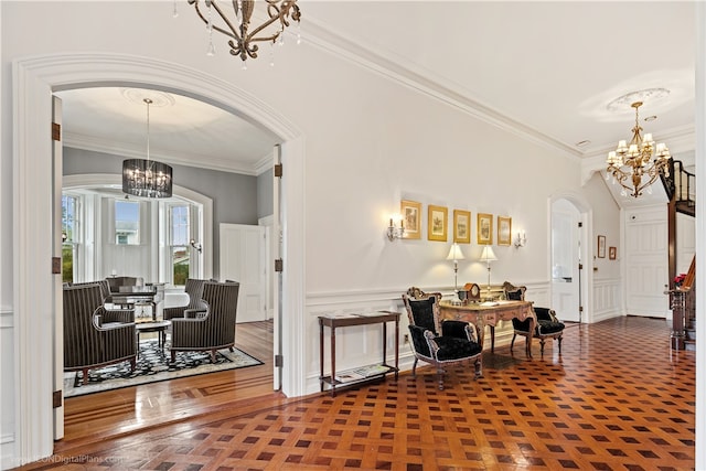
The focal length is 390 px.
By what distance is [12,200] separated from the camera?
8.42 ft

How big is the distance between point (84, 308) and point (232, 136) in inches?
150

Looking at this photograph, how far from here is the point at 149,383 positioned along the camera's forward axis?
413 centimetres

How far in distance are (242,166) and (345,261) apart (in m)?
5.19

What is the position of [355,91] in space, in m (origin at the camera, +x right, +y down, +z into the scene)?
(0.03, -1.66, 4.44)

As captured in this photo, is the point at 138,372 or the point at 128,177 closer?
the point at 138,372

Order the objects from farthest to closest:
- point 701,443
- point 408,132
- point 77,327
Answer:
point 408,132 → point 77,327 → point 701,443

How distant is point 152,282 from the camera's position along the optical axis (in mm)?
8336

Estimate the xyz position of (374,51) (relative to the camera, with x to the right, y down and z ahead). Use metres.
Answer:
(0.24, -2.08, 4.37)

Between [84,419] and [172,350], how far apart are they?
164 centimetres

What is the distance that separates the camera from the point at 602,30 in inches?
157

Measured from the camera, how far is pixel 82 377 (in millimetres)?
4316

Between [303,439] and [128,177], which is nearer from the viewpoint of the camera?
[303,439]

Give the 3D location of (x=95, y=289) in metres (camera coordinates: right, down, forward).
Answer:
(-2.72, 0.57, 4.09)

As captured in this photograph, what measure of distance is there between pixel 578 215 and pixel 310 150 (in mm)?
7013

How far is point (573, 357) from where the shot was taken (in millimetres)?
5273

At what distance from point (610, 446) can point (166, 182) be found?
6.15 meters

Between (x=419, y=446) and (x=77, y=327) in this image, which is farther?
(x=77, y=327)

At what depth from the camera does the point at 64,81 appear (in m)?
2.76

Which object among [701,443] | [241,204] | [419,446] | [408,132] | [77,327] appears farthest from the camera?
[241,204]

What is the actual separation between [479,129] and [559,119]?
5.11 ft

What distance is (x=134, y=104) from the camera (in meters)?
5.43

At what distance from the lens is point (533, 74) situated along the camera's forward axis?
4914mm
